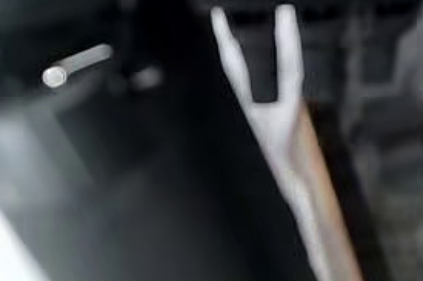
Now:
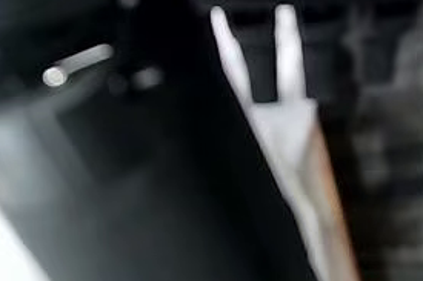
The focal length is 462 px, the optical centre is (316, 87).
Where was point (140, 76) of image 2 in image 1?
on the gripper
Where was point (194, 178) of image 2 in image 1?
on the gripper
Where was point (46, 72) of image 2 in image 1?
on the gripper
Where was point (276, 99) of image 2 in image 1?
on the gripper
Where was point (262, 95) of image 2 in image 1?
on the gripper
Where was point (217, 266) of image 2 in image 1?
on the gripper
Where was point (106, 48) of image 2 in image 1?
on the gripper
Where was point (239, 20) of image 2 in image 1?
on the gripper
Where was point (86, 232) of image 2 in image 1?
on the gripper
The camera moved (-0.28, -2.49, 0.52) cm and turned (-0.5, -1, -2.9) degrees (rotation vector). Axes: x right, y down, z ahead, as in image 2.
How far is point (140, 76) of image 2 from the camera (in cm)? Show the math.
Match in image 1: it moves with the camera, so can't triangulate
Depth by eye ≈ 5.5 cm
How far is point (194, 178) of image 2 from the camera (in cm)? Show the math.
Match in image 1: it moves with the camera, so can't triangulate
Depth by eye ≈ 5.8 cm
